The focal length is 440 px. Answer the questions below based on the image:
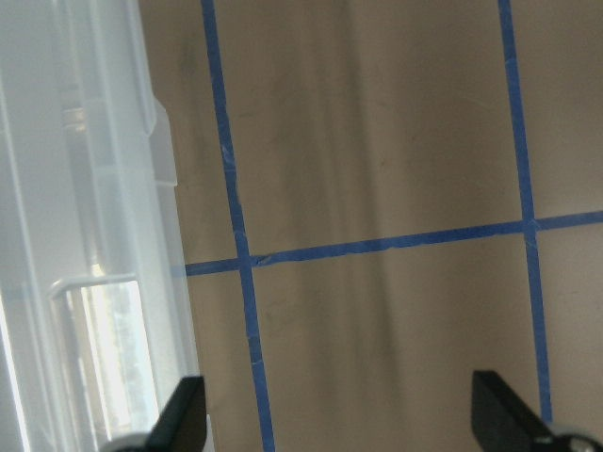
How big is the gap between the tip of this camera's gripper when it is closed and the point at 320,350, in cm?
21.4

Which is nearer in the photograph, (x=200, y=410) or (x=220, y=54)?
(x=200, y=410)

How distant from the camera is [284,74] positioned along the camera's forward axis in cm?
35.4

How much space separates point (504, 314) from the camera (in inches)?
14.49

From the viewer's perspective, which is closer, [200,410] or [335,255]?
[200,410]

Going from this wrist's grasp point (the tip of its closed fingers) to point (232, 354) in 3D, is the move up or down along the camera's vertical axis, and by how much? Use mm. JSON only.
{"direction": "down", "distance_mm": 50}

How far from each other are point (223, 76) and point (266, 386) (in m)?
0.259

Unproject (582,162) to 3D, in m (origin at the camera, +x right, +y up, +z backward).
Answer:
(0.231, 0.053, -0.361)

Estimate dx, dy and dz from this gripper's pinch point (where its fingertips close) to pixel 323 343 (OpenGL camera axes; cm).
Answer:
(0.5, -4.1, -20.8)

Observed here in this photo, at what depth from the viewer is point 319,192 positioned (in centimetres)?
36.1

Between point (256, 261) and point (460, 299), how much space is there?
0.173 metres

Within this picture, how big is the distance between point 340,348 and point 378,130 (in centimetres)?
18.4

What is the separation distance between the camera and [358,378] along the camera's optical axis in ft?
1.214

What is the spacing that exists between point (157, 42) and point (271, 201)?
157mm

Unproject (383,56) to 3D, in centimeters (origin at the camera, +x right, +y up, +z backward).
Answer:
(6.5, 13.8, -35.5)

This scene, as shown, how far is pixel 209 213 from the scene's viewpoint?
360 mm

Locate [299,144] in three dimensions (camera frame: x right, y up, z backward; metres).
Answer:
(-0.004, 0.067, -0.358)

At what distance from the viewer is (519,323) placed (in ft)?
1.209

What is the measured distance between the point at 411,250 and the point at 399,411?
138mm

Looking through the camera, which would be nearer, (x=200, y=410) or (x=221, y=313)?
(x=200, y=410)

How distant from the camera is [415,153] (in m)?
0.360

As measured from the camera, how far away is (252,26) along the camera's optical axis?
352mm

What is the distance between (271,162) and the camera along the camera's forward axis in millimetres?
359

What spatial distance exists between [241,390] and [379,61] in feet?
0.968

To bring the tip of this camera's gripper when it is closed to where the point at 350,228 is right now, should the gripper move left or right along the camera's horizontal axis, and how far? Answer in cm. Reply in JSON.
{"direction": "right", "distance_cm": 2.8}
